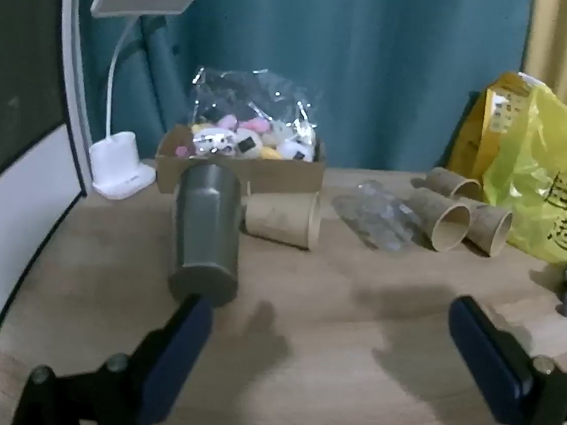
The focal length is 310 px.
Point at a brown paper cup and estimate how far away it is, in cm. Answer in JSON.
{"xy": [283, 220], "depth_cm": 36.0}
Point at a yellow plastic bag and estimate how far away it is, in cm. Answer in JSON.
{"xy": [557, 170], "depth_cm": 40.9}
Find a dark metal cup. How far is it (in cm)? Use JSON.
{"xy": [207, 231], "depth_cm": 28.4}
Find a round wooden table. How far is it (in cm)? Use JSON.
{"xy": [330, 419], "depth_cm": 21.9}
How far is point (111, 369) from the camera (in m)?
0.06
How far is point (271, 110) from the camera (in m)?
0.46
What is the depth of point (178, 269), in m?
0.25
